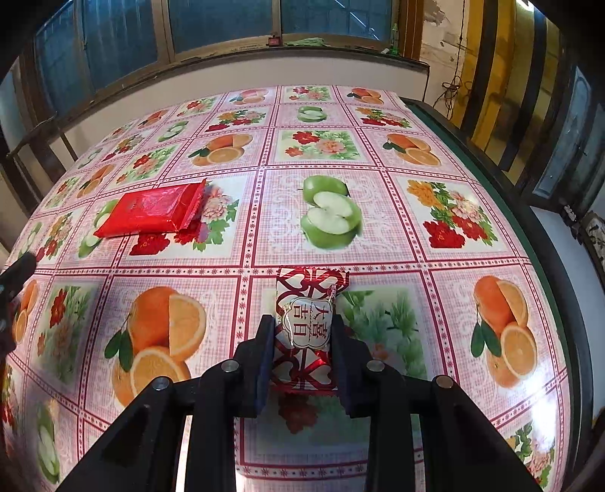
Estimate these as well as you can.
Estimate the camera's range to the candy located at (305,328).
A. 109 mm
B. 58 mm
A.
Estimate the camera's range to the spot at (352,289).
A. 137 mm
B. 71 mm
A.
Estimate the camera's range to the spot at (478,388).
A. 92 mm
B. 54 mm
A.
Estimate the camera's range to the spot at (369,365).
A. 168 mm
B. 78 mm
B.
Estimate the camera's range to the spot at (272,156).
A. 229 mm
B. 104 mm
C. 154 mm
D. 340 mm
A.
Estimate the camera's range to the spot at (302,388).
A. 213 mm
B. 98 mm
B.
